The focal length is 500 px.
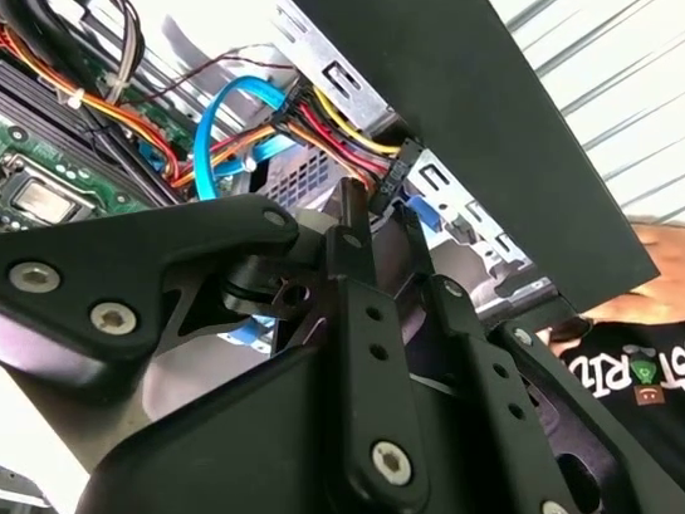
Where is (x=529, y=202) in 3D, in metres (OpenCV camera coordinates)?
(0.064, -0.019, 0.170)

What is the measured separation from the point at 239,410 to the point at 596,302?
188mm

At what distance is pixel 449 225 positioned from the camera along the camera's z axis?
0.20 meters

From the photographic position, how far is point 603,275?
0.20 metres

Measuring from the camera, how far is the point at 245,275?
0.11 meters

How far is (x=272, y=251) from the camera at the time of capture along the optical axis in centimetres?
11.1

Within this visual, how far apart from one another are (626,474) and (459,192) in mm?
101

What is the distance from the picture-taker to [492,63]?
13.3 centimetres

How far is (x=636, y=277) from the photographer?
20.1 cm

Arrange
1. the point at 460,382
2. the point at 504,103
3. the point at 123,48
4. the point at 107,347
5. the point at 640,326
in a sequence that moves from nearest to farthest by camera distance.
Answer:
1. the point at 107,347
2. the point at 460,382
3. the point at 504,103
4. the point at 123,48
5. the point at 640,326

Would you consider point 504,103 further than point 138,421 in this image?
Yes

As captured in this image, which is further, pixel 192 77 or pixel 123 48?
pixel 192 77

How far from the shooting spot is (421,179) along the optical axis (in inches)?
6.54

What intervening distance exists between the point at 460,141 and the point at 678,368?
22.77 inches

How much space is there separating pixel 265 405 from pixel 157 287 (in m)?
0.03

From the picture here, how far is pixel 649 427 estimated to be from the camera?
574 mm

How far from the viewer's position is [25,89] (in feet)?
0.94

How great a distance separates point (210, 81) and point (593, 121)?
0.26 meters

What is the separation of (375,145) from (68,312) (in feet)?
0.35

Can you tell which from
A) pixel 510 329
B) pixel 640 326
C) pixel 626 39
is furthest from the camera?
pixel 640 326

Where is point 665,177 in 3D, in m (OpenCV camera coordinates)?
(0.252, -0.062, 0.387)

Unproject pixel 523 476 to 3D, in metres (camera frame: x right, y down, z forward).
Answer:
(0.027, 0.033, 0.074)

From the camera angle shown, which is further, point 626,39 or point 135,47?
point 626,39
